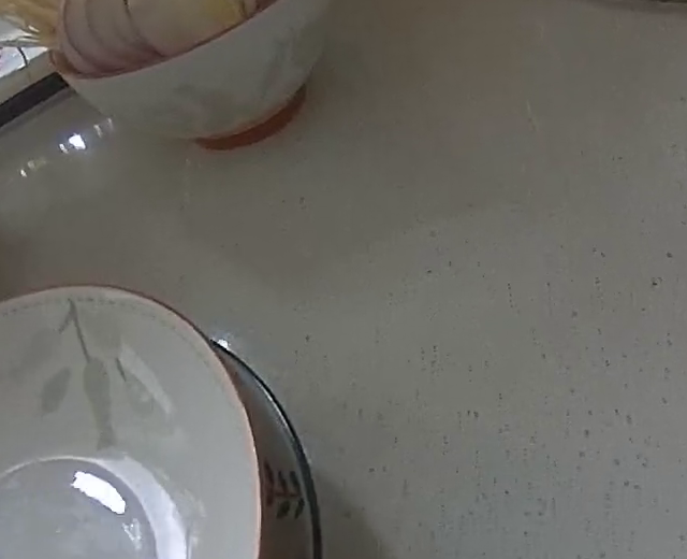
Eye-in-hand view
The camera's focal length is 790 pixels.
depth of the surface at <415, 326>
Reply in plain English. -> Depth: 23.5cm.
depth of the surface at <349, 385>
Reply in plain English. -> Depth: 22.8cm.
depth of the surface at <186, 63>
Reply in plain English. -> Depth: 25.5cm.
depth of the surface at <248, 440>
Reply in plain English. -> Depth: 14.8cm.
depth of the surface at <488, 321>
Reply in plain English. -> Depth: 22.8cm.
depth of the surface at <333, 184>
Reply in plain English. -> Depth: 28.8cm.
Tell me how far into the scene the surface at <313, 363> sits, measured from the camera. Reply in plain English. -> Estimated at 23.7cm.
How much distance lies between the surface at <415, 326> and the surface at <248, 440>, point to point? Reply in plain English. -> Approximately 9.7cm.
